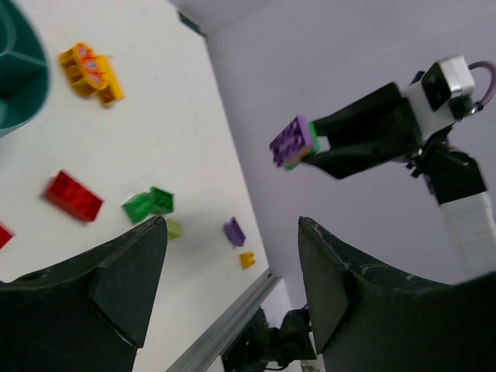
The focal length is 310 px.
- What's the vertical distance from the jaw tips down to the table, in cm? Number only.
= 25.9
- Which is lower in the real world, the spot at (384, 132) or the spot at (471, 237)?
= spot at (384, 132)
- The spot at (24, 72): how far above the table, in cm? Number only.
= 7.7
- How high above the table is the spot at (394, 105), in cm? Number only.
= 36.5
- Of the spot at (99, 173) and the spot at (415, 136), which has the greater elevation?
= spot at (415, 136)
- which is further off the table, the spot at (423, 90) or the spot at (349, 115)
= spot at (423, 90)
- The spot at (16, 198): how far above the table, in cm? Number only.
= 0.0
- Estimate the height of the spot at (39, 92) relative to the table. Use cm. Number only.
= 8.5
